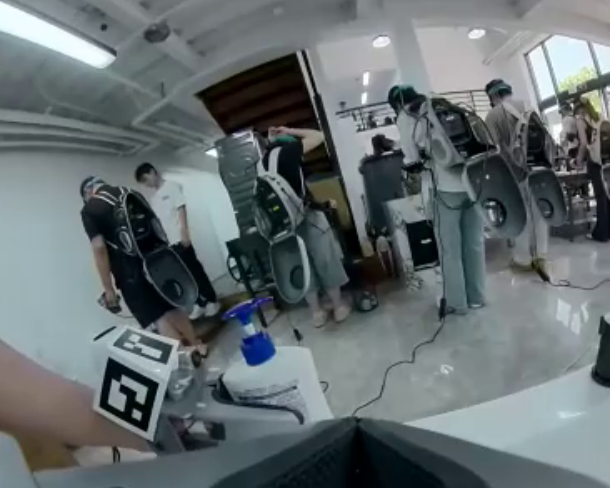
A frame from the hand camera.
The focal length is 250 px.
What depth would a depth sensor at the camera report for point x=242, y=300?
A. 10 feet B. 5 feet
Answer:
A
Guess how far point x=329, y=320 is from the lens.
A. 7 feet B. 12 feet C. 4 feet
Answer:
A
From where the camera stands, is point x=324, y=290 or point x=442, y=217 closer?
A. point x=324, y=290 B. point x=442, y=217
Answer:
B
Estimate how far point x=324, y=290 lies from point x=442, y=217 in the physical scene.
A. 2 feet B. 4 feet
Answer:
B
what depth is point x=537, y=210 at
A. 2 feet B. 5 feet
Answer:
B
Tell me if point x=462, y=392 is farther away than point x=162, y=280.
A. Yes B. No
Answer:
B
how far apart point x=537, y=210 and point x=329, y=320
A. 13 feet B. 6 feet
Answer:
B
